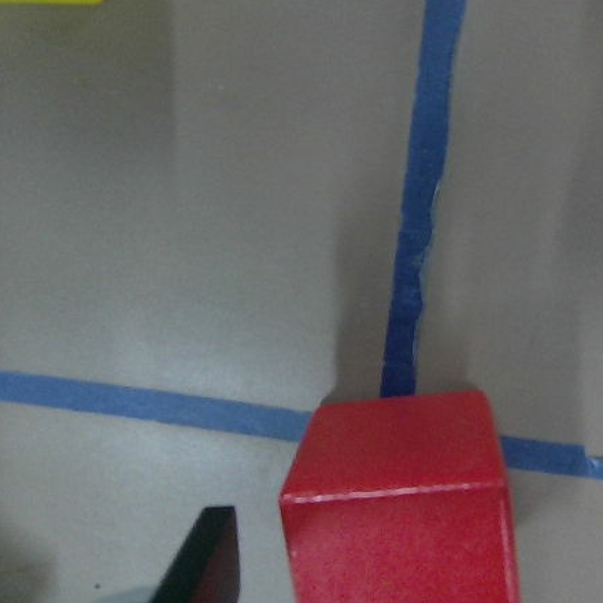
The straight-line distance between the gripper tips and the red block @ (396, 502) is 3 centimetres.
